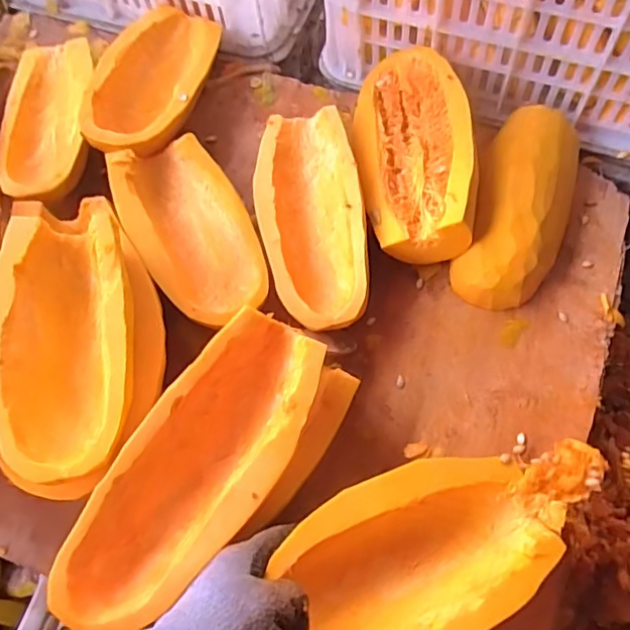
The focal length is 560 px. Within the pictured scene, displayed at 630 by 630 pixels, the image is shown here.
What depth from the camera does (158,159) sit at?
1.911 feet

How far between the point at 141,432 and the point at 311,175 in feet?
1.031

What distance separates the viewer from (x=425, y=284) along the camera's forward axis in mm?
547

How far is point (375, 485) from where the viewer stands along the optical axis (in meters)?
0.397

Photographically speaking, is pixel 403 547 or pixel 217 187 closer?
pixel 403 547

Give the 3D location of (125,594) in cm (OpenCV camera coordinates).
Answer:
(-13.1, 19.4, 38.8)

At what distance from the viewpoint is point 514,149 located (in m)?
0.546

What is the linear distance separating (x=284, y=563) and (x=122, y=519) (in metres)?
0.125

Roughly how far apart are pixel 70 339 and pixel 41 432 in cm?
8.4

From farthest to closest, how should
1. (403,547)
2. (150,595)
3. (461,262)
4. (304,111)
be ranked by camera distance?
(304,111)
(461,262)
(403,547)
(150,595)

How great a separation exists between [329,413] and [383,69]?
0.378 metres

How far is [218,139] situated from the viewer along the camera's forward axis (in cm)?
63.4

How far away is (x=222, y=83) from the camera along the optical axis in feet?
2.169

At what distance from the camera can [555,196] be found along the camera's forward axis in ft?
1.744

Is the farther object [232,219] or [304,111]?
[304,111]

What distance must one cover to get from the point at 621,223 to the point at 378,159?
0.262 m

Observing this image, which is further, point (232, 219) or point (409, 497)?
point (232, 219)

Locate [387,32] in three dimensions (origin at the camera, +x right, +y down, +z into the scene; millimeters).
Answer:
(77, -293, 595)

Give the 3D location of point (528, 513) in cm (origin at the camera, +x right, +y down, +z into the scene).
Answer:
(16.9, 15.7, 42.7)

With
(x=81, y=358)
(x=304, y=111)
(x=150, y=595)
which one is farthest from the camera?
(x=304, y=111)

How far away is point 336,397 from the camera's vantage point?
45.4 cm

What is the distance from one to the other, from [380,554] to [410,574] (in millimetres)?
26

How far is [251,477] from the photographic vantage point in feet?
1.306
